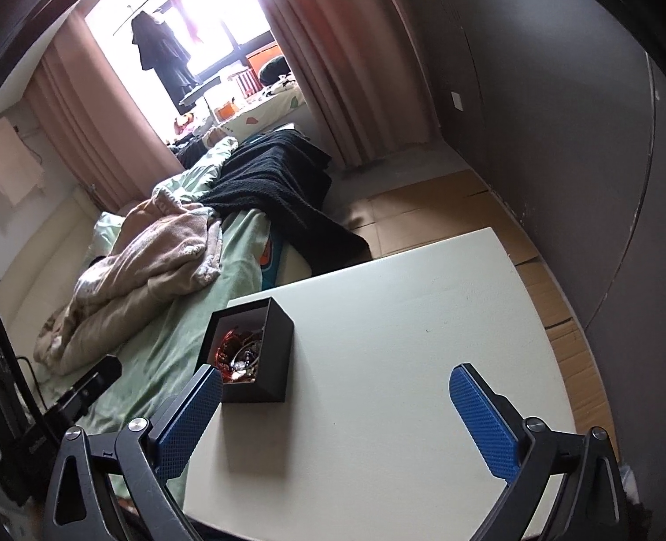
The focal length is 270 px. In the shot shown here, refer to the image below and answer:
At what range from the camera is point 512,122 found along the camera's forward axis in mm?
610

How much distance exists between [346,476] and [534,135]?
2.757ft

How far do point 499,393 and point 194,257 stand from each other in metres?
0.584

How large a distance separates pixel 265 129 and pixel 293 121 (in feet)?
0.584

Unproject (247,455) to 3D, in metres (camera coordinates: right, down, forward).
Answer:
(-0.097, 0.204, 0.240)

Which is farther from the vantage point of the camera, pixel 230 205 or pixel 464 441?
pixel 230 205

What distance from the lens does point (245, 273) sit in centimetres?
55.0

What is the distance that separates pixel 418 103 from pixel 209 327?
1.516 m

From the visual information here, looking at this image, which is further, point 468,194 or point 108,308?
point 468,194

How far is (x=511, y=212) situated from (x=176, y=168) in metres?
1.936

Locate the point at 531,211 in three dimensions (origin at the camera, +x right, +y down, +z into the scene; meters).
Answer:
(0.647, -0.206, 0.702)

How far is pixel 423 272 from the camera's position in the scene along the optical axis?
321 millimetres

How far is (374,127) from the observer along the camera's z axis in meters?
1.386

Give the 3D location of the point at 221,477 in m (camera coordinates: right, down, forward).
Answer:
(-0.130, 0.236, 0.226)

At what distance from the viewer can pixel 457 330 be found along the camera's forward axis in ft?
0.829

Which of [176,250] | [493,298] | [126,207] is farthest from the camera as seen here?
[126,207]

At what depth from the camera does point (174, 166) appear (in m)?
1.533

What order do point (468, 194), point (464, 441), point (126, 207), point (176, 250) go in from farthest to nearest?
1. point (126, 207)
2. point (468, 194)
3. point (176, 250)
4. point (464, 441)

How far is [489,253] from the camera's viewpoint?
29.5cm

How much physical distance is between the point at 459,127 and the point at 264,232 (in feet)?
3.524

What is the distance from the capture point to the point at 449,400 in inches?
8.23

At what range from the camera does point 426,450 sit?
18.6 centimetres

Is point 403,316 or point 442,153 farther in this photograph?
point 442,153
